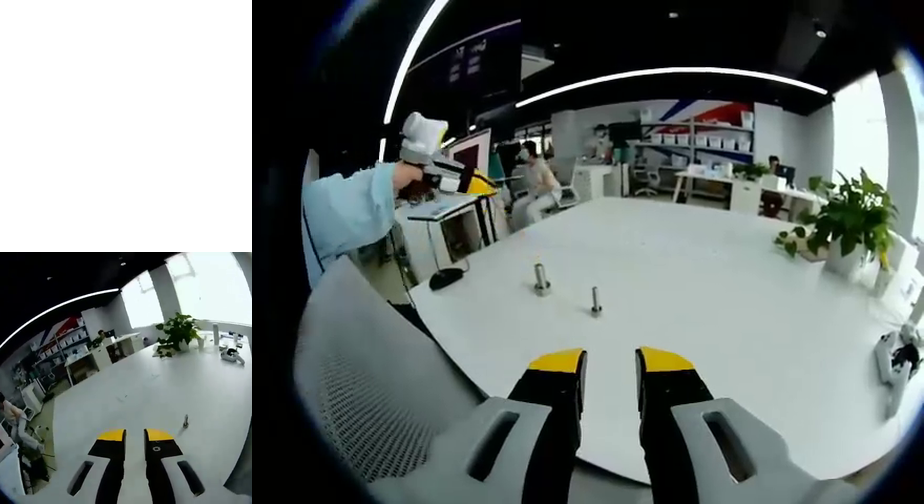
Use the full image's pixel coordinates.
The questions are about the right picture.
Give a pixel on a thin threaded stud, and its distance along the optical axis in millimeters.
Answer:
(594, 302), 391 millimeters

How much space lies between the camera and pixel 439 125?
0.748ft

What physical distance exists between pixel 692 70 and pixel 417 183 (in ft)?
15.067

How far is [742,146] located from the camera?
3.887 metres

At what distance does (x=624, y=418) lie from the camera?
0.695 feet

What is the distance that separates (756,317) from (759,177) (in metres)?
3.122

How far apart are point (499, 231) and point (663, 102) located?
16.625 ft

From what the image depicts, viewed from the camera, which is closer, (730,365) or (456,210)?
(730,365)

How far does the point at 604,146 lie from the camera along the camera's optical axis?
470.8 cm

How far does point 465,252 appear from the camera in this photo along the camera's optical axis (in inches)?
87.41

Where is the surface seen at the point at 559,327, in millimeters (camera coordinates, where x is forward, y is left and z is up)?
(367, 76, -136)

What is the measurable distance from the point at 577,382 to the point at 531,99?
6313 millimetres

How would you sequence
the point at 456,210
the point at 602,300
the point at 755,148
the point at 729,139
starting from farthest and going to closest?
the point at 729,139, the point at 755,148, the point at 456,210, the point at 602,300

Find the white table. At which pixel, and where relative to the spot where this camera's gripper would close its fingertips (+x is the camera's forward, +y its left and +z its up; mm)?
(735,305), offset (260, -261, -57)

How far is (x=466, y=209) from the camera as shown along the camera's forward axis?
1.924 metres

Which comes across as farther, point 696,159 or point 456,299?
point 696,159

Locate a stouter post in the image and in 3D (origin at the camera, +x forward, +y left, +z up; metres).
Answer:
(542,277), at (0.448, 0.126, -0.057)

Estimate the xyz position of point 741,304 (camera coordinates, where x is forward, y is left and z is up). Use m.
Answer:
(0.386, -0.289, -0.111)

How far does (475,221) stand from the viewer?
79.31 inches

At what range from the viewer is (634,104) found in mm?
4937
